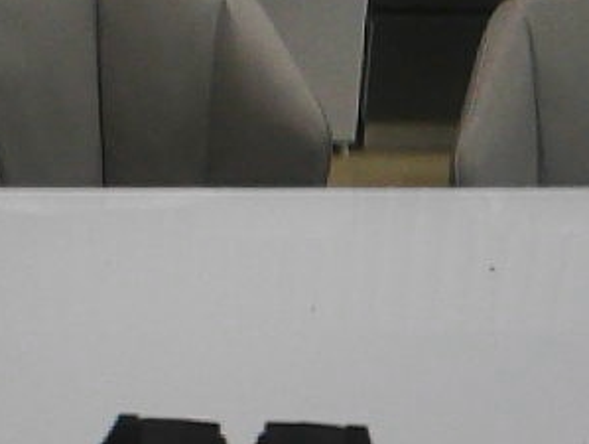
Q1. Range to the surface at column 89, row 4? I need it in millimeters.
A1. Approximately 1132 millimeters.

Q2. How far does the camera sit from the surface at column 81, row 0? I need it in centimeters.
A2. Approximately 112.6 centimeters.

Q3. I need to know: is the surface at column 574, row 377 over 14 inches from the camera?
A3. Yes.

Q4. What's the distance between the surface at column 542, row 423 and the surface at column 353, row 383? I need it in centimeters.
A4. Approximately 11.2 centimeters.

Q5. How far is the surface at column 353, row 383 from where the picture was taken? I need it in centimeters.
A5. Approximately 59.4 centimeters.

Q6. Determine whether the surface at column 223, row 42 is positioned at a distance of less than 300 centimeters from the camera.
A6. Yes.

